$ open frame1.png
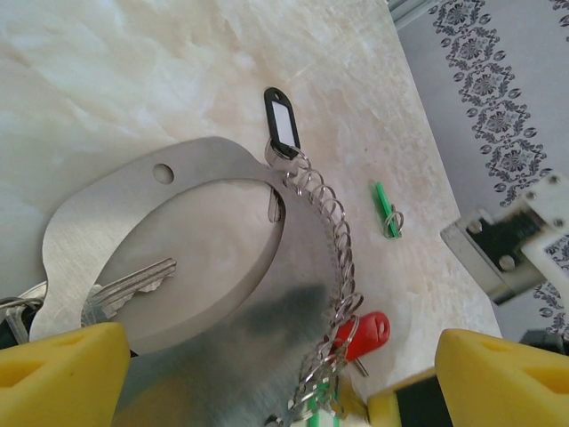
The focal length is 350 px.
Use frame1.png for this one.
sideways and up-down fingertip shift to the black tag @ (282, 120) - Right by 0.000m and up by 0.030m.
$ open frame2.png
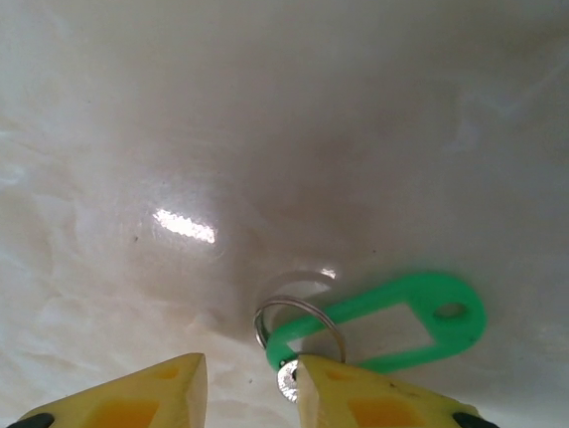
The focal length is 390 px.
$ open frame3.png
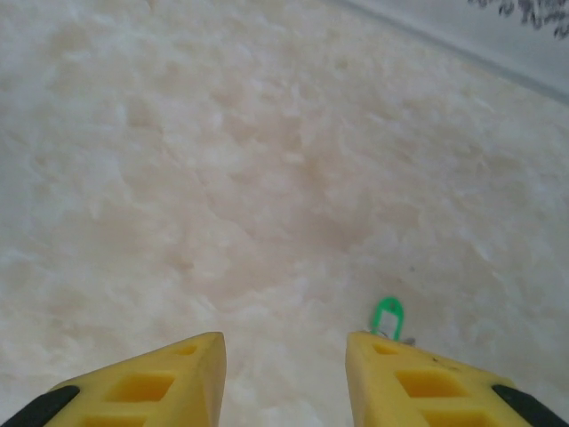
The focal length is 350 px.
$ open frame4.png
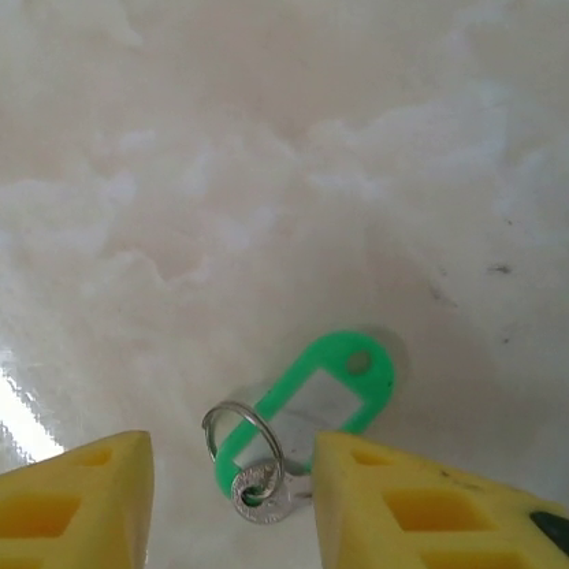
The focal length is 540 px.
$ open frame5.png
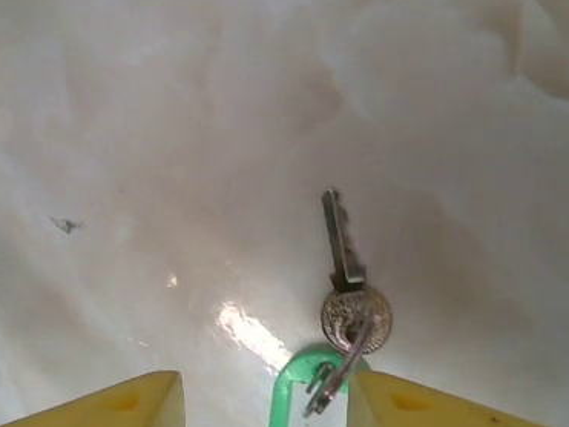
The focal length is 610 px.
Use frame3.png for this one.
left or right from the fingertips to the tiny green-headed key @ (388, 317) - Right.
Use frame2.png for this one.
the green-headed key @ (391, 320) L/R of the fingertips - Right.
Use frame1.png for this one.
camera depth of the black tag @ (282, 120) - 0.218m.
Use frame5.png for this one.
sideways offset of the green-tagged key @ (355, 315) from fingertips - Right by 0.019m.
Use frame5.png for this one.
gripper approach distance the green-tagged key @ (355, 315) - 0.032m.
